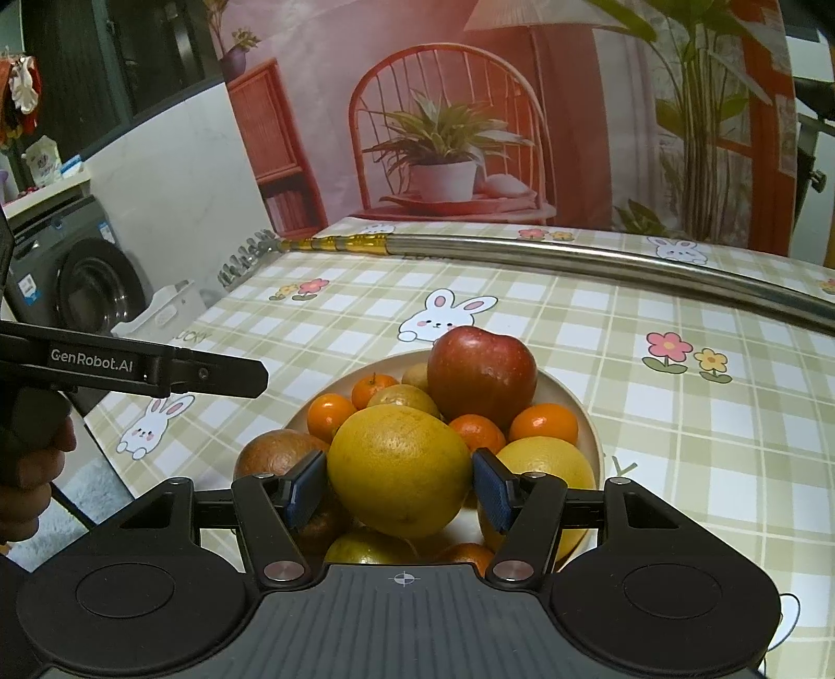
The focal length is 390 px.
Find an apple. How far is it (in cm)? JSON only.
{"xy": [482, 373], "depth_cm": 21.2}
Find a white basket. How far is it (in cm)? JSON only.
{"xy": [178, 305], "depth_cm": 115.6}
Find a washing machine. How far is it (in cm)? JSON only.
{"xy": [71, 277], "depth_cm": 94.3}
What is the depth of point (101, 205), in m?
1.147
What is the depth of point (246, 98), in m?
0.757
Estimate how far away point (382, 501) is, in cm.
11.8
